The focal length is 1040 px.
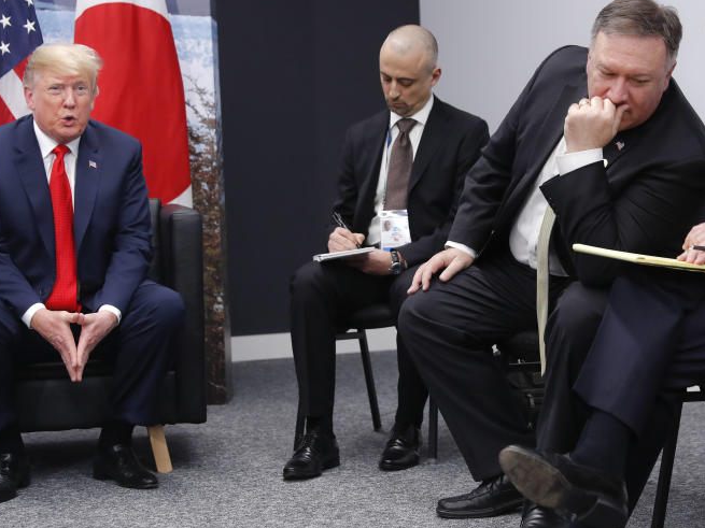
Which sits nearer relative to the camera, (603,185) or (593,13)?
(603,185)

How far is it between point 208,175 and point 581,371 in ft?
8.34

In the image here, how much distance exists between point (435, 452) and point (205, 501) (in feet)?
2.41

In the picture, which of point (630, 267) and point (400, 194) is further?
point (400, 194)

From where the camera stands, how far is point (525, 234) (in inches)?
104

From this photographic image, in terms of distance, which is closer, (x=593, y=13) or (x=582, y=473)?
(x=582, y=473)

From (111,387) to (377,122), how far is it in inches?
47.4

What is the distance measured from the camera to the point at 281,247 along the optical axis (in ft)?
17.4

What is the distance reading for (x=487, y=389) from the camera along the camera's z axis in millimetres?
2560

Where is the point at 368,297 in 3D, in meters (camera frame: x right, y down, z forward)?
(0.05, 0.10, 3.16)

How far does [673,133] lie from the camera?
2217 mm

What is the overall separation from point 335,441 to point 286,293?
2.25 m

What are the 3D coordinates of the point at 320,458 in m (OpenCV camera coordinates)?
(-0.09, 0.55, 2.97)

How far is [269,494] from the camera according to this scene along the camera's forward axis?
9.05 feet

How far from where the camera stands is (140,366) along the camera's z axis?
294 cm

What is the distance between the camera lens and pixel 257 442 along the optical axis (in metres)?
3.41

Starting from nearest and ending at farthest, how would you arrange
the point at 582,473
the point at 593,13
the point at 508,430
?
1. the point at 582,473
2. the point at 508,430
3. the point at 593,13

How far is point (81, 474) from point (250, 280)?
90.7 inches

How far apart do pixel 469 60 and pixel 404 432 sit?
101 inches

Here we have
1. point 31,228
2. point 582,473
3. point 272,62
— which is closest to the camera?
point 582,473

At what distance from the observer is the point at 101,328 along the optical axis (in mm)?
2863

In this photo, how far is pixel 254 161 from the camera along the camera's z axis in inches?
206

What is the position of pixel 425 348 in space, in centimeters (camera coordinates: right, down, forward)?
(19, 21, 263)
